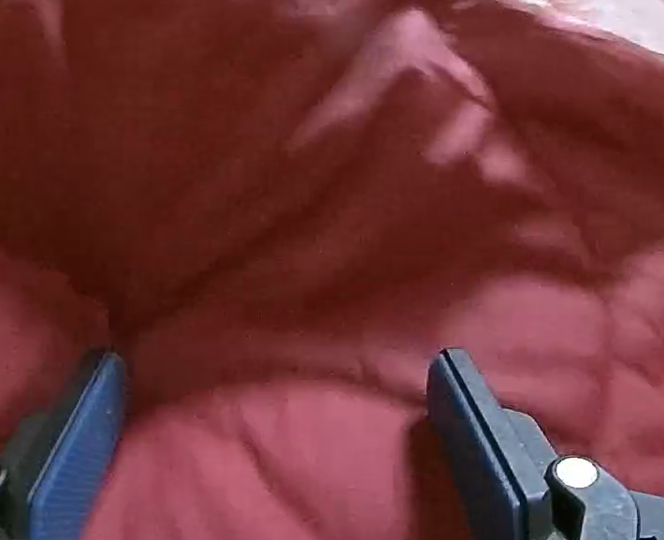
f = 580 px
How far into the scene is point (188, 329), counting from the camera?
roughly 12.2 cm
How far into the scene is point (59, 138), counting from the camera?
roughly 11.1 cm
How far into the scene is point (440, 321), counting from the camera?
roughly 13.0 cm
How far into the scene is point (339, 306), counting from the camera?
roughly 12.7 cm
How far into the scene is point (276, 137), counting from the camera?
roughly 11.8 cm
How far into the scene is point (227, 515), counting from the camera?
roughly 10.1 cm
